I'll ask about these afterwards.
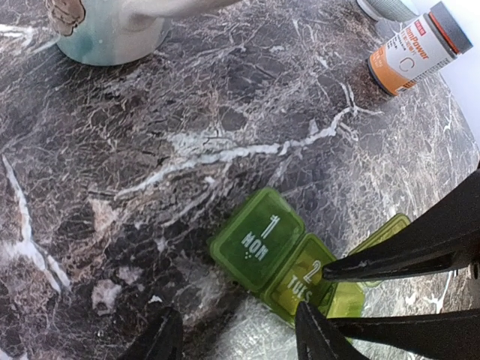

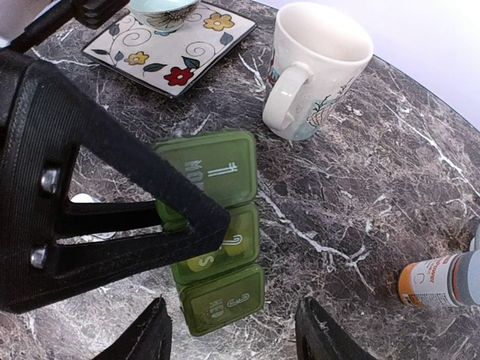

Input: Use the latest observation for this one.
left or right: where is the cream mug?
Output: Right.
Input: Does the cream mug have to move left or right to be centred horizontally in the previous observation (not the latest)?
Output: Right.
